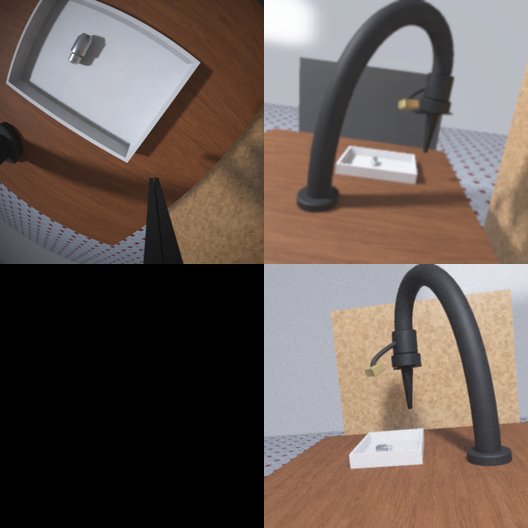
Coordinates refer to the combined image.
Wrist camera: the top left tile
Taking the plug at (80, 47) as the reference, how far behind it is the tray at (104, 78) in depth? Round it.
~0.03 meters
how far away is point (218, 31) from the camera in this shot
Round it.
~0.14 meters
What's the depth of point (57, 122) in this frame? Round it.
~0.22 meters
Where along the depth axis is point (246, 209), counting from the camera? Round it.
~0.29 meters
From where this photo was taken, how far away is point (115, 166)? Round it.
~0.24 meters
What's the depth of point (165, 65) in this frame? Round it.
~0.17 meters
